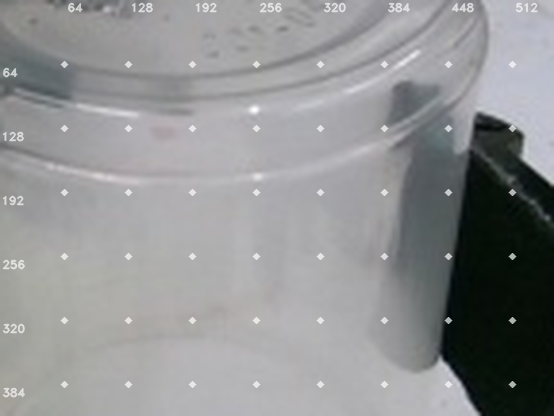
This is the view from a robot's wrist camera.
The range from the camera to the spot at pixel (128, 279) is 6.8 cm.
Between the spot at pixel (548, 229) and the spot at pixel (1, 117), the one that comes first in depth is the spot at pixel (1, 117).
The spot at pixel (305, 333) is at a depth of 7.6 cm.
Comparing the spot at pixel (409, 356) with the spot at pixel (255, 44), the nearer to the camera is the spot at pixel (255, 44).
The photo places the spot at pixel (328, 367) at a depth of 8.0 cm.
